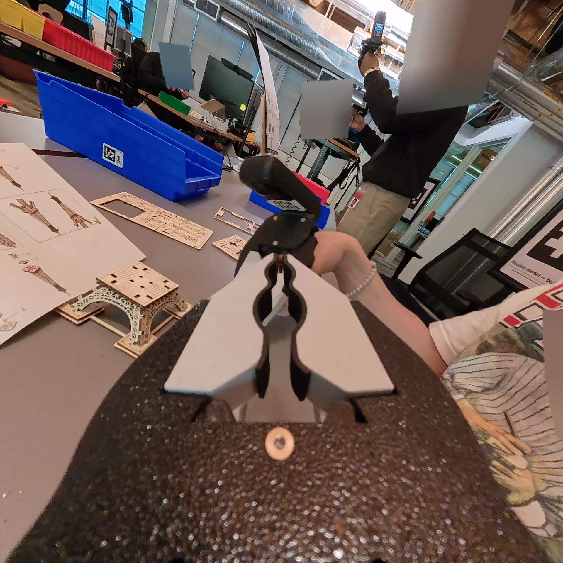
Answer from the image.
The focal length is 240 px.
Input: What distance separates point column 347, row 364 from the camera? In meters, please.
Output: 0.071 meters
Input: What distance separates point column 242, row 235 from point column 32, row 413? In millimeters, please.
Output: 422 millimeters
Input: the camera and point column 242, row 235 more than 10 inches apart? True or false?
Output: true
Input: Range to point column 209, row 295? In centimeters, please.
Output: 30.5 centimeters
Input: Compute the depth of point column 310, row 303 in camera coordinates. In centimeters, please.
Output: 9.5 centimeters
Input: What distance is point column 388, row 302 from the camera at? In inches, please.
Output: 13.7 inches
